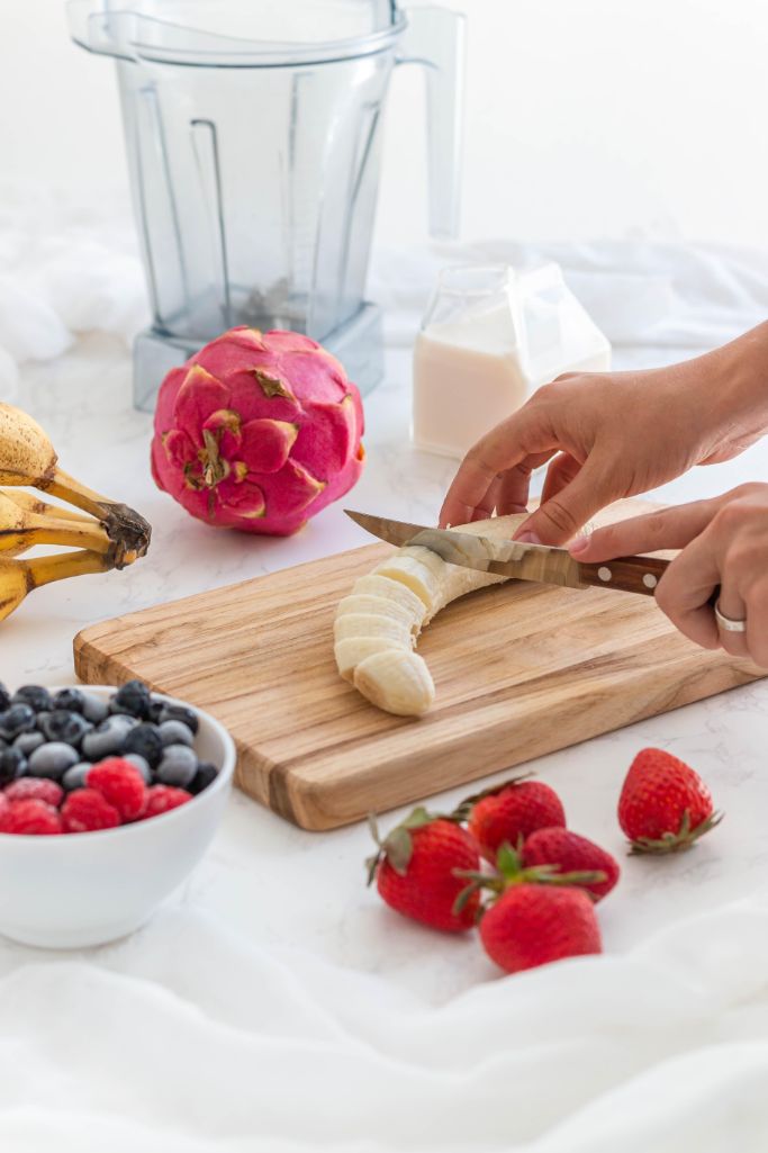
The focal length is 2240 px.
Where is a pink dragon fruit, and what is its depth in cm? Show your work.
Location: (259, 431)
Edges: (152, 459), (360, 404)
Size in the image = √((360 - 152)² + (459 - 404)²) = 215 px
True size ≈ 11.3 cm
Distance = focal length × true size / size in the image = 2240 × 11.3 / 215 = 117.7 cm
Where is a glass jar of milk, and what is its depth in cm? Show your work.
Location: (494, 350)
Edges: (413, 421), (568, 289)
Size in the image = √((568 - 413)² + (421 - 289)²) = 204 px
True size ≈ 12.0 cm
Distance = focal length × true size / size in the image = 2240 × 12.0 / 204 = 131.8 cm
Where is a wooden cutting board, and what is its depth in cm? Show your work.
Location: (467, 649)
Edges: (89, 682), (758, 673)
Size in the image = √((758 - 89)² + (682 - 673)²) = 669 px
True size ≈ 31.0 cm
Distance = focal length × true size / size in the image = 2240 × 31.0 / 669 = 103.8 cm
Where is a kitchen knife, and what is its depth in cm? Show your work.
Location: (521, 557)
Edges: (348, 515), (657, 583)
Size in the image = √((657 - 348)² + (583 - 515)²) = 316 px
True size ≈ 15.0 cm
Distance = focal length × true size / size in the image = 2240 × 15.0 / 316 = 106.3 cm
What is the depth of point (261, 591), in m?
1.12
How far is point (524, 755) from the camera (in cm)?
100.3
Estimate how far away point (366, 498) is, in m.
1.31
